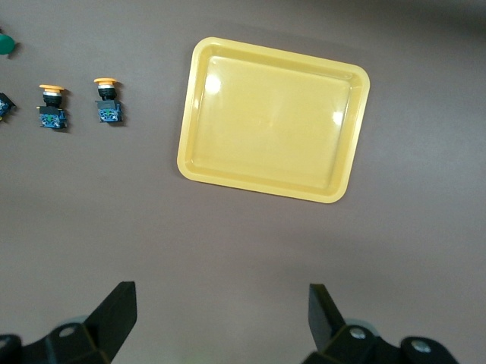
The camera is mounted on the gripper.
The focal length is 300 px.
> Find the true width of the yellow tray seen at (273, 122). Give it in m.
roughly 0.334 meters
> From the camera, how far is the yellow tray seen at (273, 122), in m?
roughly 0.577 meters
